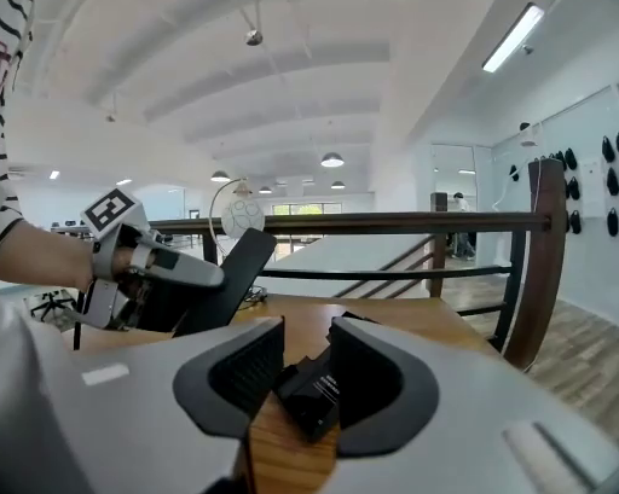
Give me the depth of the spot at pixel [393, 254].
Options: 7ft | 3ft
7ft
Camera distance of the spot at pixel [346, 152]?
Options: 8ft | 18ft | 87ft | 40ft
18ft
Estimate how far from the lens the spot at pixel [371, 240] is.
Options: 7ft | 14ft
7ft
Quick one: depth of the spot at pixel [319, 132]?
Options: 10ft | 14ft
14ft
